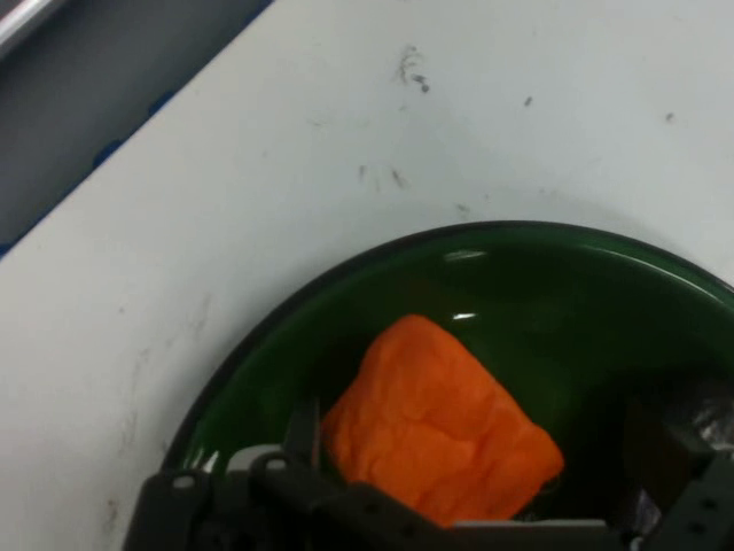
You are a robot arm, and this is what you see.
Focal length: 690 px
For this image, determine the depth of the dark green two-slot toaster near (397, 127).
There isn't a dark green two-slot toaster in this view.
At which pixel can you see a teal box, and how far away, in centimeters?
I'd need a view that shows the teal box, and this one doesn't.
Depth to the orange block near (442, 423), please.
18.8 centimeters.
